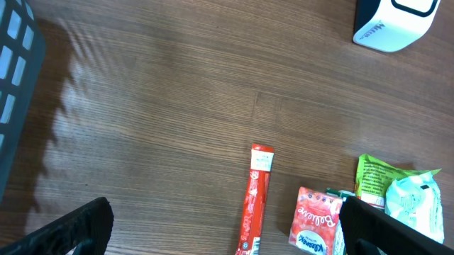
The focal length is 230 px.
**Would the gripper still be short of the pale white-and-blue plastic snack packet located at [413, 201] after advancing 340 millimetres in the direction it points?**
No

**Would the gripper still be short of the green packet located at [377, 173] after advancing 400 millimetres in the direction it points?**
No

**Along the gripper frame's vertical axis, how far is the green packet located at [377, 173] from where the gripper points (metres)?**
The TCP, moving up or down in the gripper's own frame to center on the green packet located at [377, 173], needs to go 0.123 metres down.

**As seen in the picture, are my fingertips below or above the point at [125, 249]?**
In the picture, the fingertips are above the point at [125, 249].

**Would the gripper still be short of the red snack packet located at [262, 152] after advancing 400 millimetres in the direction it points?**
No

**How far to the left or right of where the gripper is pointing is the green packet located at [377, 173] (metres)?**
About 0.208 metres right.

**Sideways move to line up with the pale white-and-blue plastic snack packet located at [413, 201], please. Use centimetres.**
For the pale white-and-blue plastic snack packet located at [413, 201]: 23.9 centimetres right.

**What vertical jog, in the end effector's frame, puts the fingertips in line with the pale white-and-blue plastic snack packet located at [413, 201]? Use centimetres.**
The TCP, moving up or down in the gripper's frame to center on the pale white-and-blue plastic snack packet located at [413, 201], needs to go 14.0 centimetres down.

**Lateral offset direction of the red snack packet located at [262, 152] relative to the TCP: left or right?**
Hmm, right.

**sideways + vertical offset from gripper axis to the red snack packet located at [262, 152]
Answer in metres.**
The in-plane displacement from the gripper axis to the red snack packet located at [262, 152] amounts to 0.046 metres right and 0.090 metres down.

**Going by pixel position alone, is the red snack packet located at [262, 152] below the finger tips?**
No.

